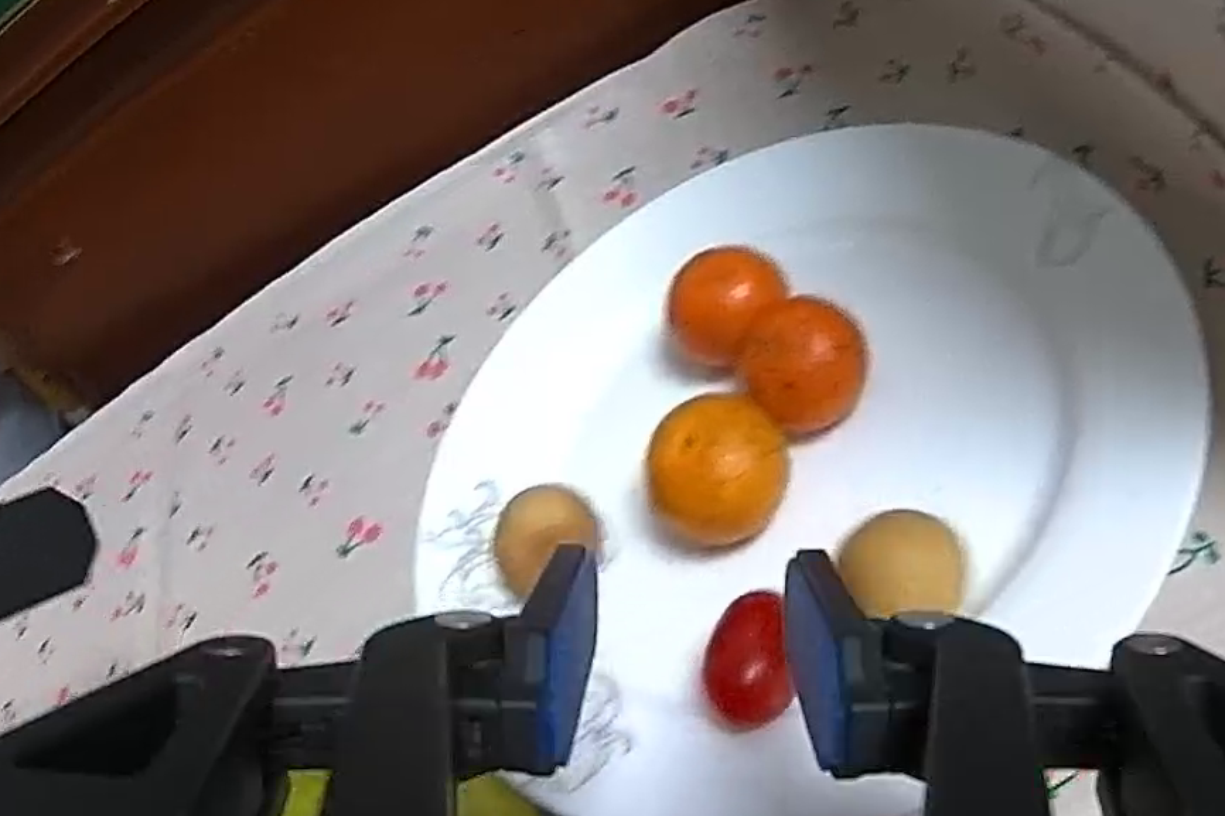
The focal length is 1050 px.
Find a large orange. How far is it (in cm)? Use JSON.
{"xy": [713, 456], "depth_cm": 23.3}
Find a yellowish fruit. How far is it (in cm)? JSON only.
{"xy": [903, 557], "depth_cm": 20.0}
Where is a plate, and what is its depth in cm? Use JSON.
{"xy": [1036, 410], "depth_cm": 23.1}
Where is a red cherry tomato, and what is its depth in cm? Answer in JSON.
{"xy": [746, 666], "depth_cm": 20.6}
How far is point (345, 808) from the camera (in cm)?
6.5
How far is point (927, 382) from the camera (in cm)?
25.1
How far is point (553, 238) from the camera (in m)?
0.368
